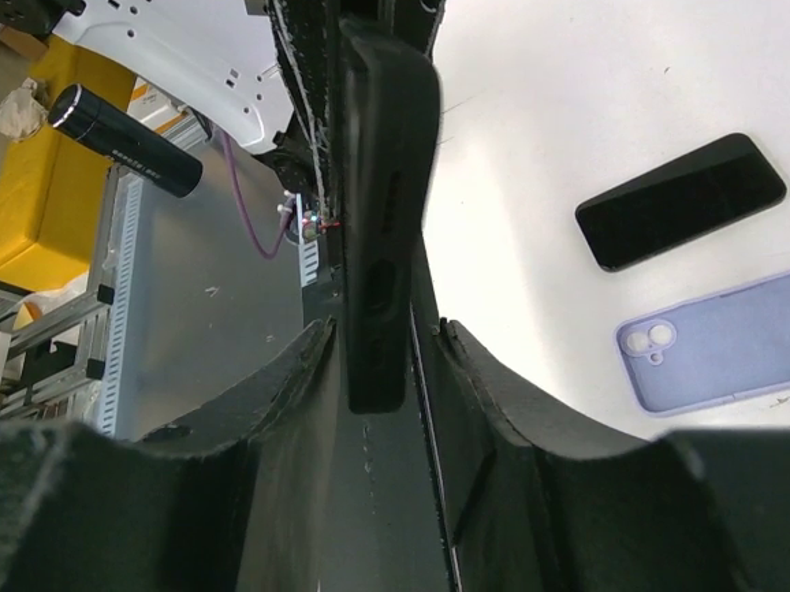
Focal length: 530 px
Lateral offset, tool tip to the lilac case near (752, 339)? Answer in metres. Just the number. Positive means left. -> -0.256
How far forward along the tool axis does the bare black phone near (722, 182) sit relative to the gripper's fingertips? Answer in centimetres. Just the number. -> 23.5
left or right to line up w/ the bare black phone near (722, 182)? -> right
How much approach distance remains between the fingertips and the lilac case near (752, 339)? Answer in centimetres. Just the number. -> 11.7
